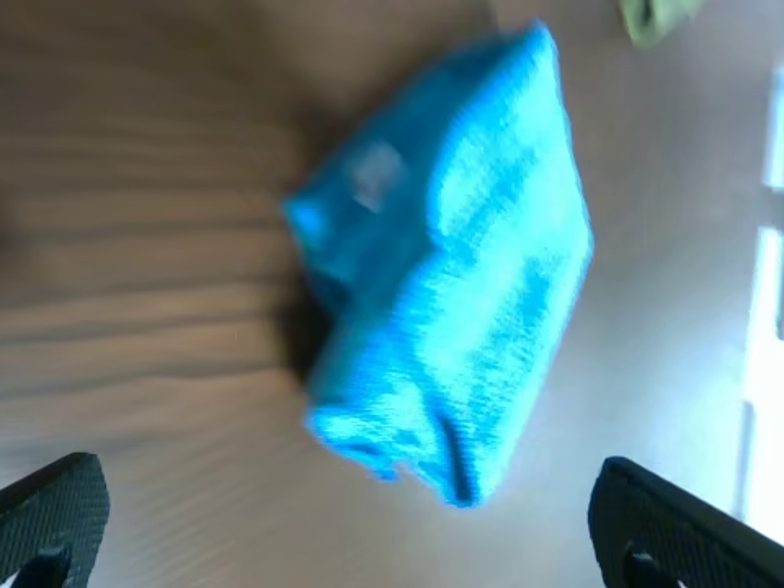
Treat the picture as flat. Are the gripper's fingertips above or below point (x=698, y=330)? below
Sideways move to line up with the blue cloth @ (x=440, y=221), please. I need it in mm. right 30mm
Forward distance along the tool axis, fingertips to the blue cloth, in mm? approx. 88mm
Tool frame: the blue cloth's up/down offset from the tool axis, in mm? up 20mm
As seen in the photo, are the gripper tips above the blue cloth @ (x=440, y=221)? no
